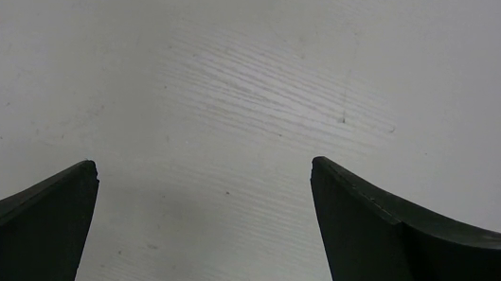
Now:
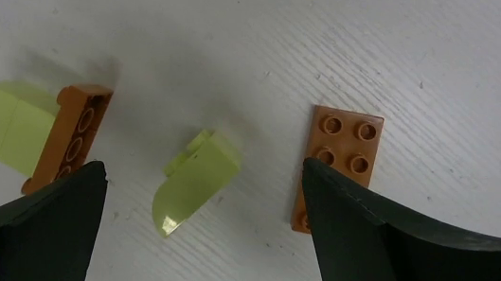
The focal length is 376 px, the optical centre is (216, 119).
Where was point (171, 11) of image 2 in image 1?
out of view
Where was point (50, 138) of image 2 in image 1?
out of view
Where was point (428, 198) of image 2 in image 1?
out of view
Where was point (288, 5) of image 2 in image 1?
out of view
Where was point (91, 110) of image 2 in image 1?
out of view
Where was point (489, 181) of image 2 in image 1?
out of view
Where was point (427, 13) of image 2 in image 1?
out of view
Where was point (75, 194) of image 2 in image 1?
on the gripper
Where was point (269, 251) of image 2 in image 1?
out of view
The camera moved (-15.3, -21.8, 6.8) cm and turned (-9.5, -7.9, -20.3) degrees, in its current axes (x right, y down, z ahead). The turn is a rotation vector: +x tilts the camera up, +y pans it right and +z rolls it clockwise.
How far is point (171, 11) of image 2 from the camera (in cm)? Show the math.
Same point in image 1: out of view, so can't triangulate
Depth ~ 18.7 cm
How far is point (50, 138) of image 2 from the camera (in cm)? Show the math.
Same point in image 1: out of view, so can't triangulate
Depth ~ 16.7 cm
